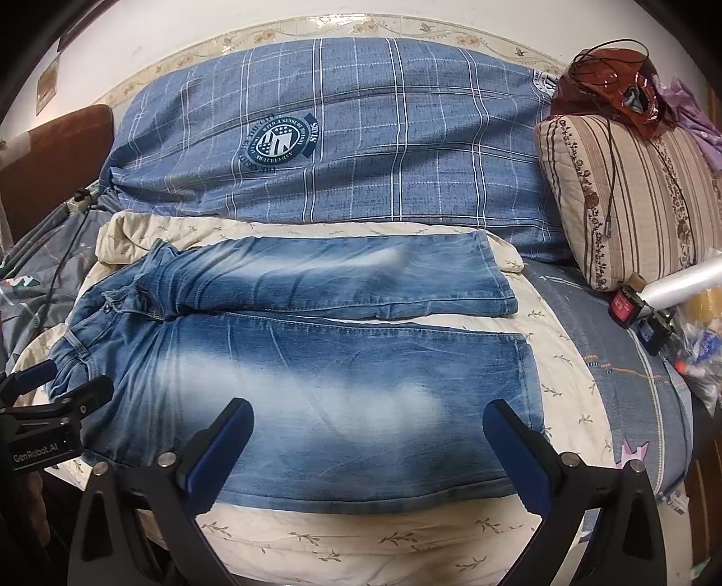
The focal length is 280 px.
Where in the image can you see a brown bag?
[605,95]

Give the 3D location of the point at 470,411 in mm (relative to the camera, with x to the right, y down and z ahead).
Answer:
(87, 79, 212)

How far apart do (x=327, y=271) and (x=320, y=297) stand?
1.30 inches

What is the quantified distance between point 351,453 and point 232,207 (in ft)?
1.591

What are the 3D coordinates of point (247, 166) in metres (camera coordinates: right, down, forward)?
(-0.222, -0.279, 0.426)

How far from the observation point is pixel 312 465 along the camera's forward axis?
184mm

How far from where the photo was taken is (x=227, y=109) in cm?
40.2

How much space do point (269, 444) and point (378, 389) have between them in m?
0.103

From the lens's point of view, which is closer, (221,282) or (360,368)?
(360,368)

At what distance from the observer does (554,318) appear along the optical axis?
0.309 metres

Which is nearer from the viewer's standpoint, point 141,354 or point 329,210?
point 141,354

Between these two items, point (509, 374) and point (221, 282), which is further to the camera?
point (221, 282)

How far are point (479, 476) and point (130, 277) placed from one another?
1.737ft

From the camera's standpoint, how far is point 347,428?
0.206 m

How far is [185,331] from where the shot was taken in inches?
10.54

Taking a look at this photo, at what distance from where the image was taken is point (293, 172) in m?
0.436

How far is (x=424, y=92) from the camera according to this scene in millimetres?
393

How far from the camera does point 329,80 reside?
38.6cm
